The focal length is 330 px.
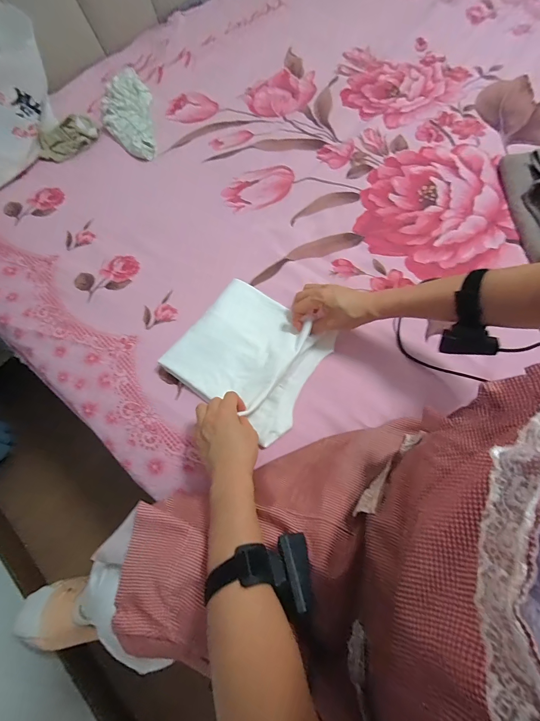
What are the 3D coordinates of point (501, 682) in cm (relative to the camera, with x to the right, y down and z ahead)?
(10.4, 14.5, 14.8)

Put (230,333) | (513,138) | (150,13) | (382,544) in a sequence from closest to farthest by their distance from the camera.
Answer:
(382,544) → (230,333) → (513,138) → (150,13)

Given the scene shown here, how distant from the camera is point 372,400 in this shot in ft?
1.809

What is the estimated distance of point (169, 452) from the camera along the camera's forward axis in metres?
0.527

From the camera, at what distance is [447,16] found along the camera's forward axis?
3.221 feet

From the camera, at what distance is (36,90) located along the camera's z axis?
2.406 feet

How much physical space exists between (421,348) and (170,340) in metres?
0.449

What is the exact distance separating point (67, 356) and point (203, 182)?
0.480 meters

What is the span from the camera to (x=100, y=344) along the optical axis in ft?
1.969

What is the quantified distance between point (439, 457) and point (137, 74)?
1.172 metres

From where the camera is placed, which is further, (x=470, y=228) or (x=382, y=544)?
(x=470, y=228)

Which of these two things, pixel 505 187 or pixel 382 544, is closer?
pixel 382 544

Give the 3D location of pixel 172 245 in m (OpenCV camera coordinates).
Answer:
(-0.203, -0.241, 0.688)

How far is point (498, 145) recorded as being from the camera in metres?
0.764

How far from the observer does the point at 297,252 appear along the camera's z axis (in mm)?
678

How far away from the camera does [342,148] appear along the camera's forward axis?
78.7 centimetres

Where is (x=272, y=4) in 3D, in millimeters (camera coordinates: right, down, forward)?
(7, -1104, 1023)

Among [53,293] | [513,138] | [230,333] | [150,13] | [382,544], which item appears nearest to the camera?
[382,544]

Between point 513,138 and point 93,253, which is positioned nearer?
point 93,253

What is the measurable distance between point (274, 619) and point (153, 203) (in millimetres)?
770

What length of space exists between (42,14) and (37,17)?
1.5cm

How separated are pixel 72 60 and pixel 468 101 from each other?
3.551 ft

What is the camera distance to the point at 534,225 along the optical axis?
637mm
